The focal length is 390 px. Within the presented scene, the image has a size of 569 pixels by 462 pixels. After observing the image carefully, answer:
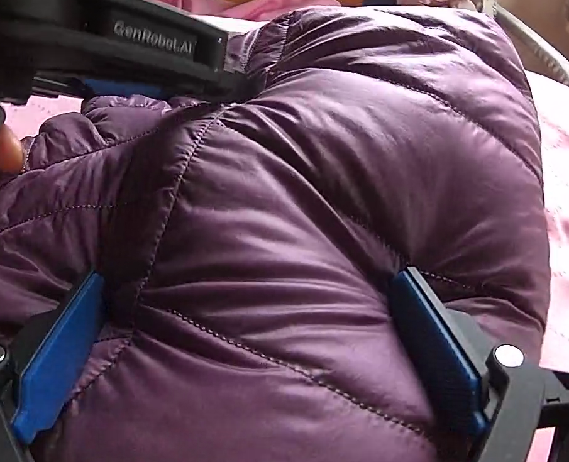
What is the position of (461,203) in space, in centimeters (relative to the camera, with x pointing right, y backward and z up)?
(6.4, -12.9, 0.8)

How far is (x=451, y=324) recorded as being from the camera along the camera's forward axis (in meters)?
0.093

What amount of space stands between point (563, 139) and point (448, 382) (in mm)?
357

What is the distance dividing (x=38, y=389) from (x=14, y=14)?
0.082 meters

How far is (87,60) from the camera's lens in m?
0.079

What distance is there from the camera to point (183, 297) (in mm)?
101

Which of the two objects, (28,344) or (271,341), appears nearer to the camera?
(28,344)

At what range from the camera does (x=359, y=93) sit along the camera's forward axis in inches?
5.28

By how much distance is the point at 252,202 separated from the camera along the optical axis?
0.112 m

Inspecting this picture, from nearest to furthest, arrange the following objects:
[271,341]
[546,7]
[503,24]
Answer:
[271,341] < [503,24] < [546,7]

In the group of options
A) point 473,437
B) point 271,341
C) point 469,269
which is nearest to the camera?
point 473,437

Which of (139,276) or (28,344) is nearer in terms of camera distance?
(28,344)

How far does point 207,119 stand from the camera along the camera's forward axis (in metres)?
0.124

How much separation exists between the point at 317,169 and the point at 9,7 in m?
0.097

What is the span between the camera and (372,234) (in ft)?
0.406

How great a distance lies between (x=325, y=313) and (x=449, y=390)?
0.039 meters

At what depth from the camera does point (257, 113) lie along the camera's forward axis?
12.4 centimetres

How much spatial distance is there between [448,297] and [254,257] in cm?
7.1

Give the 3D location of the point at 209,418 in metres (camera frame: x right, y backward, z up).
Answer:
(-0.016, -0.083, -0.044)

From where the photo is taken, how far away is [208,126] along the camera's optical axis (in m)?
0.121

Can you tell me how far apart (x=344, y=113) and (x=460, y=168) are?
48mm

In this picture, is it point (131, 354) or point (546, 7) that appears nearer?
point (131, 354)

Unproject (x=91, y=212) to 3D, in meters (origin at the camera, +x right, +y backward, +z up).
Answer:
(-0.063, -0.117, 0.005)
